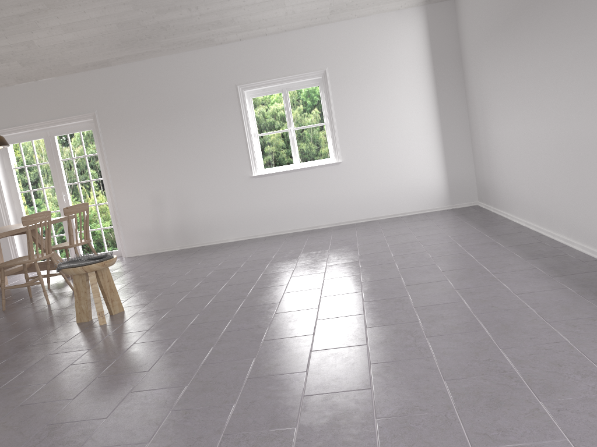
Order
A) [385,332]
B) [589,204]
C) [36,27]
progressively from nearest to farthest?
[385,332], [589,204], [36,27]

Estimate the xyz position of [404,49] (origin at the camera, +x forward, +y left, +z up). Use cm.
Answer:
(665, -136, 224)

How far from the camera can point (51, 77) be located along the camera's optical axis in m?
7.13

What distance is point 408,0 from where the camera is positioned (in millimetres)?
6463

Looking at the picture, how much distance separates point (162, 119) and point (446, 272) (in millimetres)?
4744

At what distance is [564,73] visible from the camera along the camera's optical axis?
3675 millimetres

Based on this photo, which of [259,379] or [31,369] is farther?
[31,369]

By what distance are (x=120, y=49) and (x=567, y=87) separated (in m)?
5.43

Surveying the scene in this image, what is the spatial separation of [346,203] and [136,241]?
9.97 ft

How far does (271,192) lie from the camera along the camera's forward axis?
7.09m

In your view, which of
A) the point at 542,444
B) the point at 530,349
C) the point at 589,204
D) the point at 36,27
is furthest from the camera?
the point at 36,27

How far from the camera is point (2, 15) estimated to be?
244 inches

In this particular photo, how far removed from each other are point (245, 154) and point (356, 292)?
380cm

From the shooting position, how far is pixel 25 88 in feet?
23.6

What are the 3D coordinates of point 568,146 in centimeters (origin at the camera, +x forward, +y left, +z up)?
(379, -198, 56)

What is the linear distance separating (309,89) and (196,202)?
7.23 feet

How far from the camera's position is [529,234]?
182 inches

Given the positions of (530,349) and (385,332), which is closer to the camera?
(530,349)

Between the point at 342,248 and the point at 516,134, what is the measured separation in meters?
2.02

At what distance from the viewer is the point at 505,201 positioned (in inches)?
220

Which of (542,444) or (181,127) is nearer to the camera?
(542,444)

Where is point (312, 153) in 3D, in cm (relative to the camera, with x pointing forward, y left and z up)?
(717, -19, 97)

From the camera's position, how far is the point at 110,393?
8.68 feet
